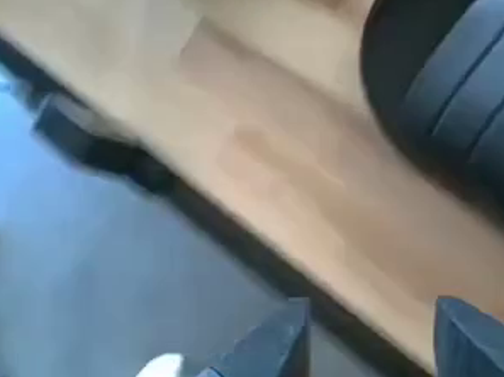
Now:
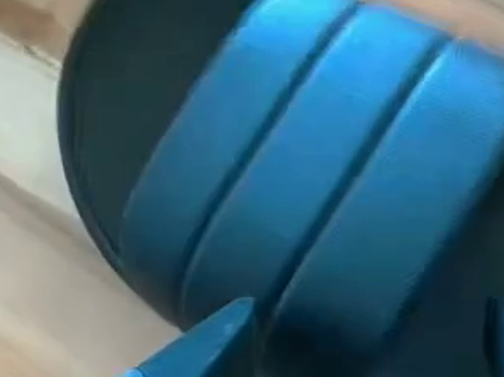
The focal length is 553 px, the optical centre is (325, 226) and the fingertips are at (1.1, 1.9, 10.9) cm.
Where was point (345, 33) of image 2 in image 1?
out of view
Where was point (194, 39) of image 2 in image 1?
[442, 15]
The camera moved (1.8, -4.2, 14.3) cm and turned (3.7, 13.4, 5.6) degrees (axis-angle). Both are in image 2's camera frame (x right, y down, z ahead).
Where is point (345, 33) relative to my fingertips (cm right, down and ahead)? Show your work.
Match in image 1: out of view, so can't triangulate
Estimated depth ≈ 12.1 cm
Right of the camera = (x − centre x) × depth / focal length = (345 − 325) × 12.1 / 553 = 0.4 cm
Down from the camera = (y − centre y) × depth / focal length = (33 − 226) × 12.1 / 553 = -4.2 cm
From the fingertips = (right, down, depth) − fingertips = (0.4, -4.2, 12.1) − (1.1, 1.9, 10.9) = (-0.7, -6.1, 1.2) cm
Would the fingertips close on that exact spot? no
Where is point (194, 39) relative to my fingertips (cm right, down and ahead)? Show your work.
Match in image 1: (442, 15)
Lens distortion: small
Corrected for the turn = (442, 15) rotated by (-3.7, -13.4, -5.6) degrees = (292, 55)
Parallax in x = 292 − 194 = 98 px
Pixels from centre = 292 − 325 = -33 px
Depth = (focal length × move right − pixels from centre × move ahead) / parallax = (553 × 1.8 − (-33) × 14.3) / 98 = (995.4 − (-471.9)) / 98 = 1467.3 / 98 = 15.0 cm
Right of the camera = (x − centre x) × depth / focal length = (194 − 325) × 15.0 / 553 = -3.6 cm
Down from the camera = (y − centre y) × depth / focal length = (39 − 226) × 15.0 / 553 = -5.1 cm
From the fingertips = (right, down, depth) − fingertips = (-3.6, -5.1, 15.0) − (1.1, 1.9, 10.9) = (-4.7, -7.0, 4.1) cm
Would the fingertips close on that exact spot? no
